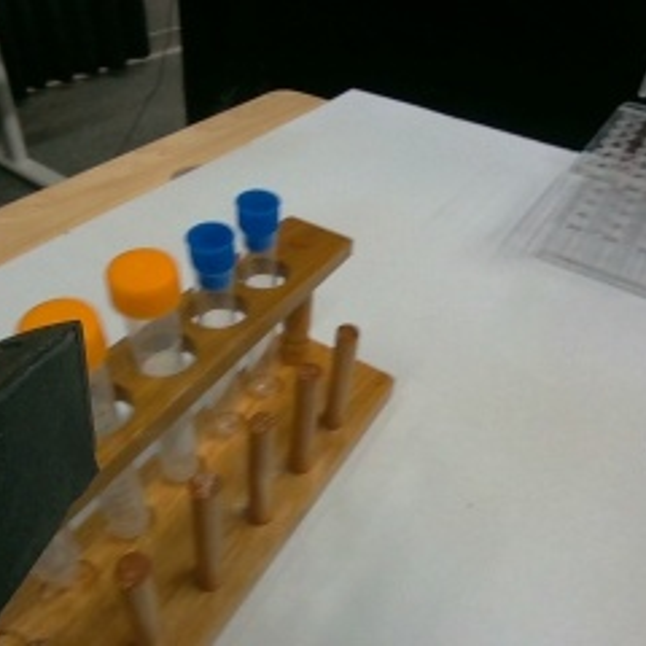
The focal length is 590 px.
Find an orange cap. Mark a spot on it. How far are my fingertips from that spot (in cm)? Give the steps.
Where the fingertips would meet: at (367, 362), depth ≈ 11.4 cm
Orange cap: at (141, 270), depth ≈ 16.8 cm
Ahead = object depth − fingertip depth = 16.8 − 11.4 = 5.4 cm
Right of the fingertips ≈ -6.0 cm
Down from the fingertips ≈ -2.3 cm
Total distance = √(ahead² + right² + down²) = √(5.4² + (-6.0)² + (-2.3)²) = 8.4 cm
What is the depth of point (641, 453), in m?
0.29
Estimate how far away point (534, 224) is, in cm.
46.2
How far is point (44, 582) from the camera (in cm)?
20.6
